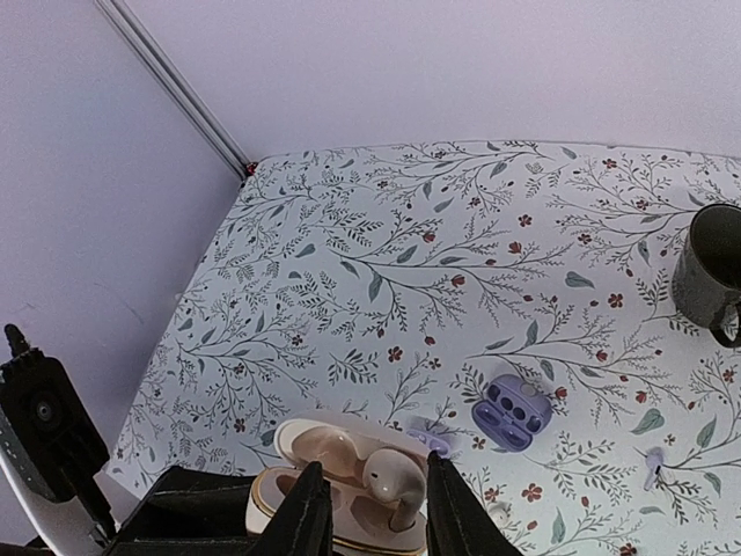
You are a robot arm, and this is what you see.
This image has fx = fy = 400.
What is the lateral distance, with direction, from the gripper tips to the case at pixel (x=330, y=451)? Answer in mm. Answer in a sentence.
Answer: The horizontal offset in the image from the tool tip to the case at pixel (x=330, y=451) is 14 mm left.
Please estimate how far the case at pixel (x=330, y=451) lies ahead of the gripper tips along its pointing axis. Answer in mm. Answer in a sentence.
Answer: Moving straight along its axis, the tool tip reaches the level of the case at pixel (x=330, y=451) after 15 mm.
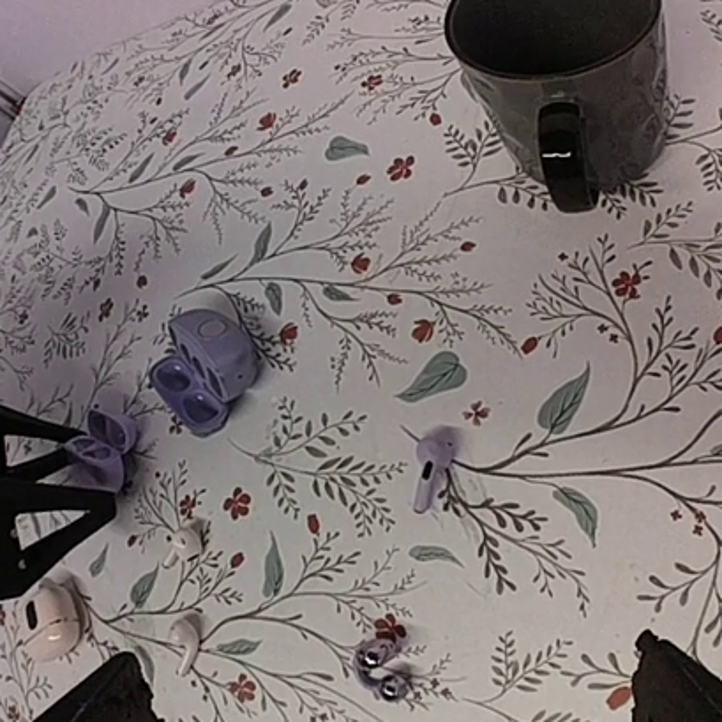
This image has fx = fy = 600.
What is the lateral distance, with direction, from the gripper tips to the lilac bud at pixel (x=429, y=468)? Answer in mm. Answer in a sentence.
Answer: The horizontal offset in the image from the tool tip to the lilac bud at pixel (x=429, y=468) is 18 mm right.
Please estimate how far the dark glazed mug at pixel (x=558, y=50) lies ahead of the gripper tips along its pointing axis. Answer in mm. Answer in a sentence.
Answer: Moving straight along its axis, the tool tip reaches the level of the dark glazed mug at pixel (x=558, y=50) after 231 mm.
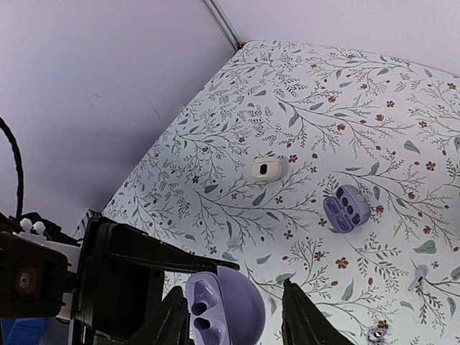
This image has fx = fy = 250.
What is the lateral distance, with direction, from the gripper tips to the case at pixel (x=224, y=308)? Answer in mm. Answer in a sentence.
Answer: The horizontal offset in the image from the tool tip to the case at pixel (x=224, y=308) is 4 mm left.
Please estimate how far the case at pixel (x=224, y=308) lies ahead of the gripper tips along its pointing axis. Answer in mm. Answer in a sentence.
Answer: Moving straight along its axis, the tool tip reaches the level of the case at pixel (x=224, y=308) after 5 mm.
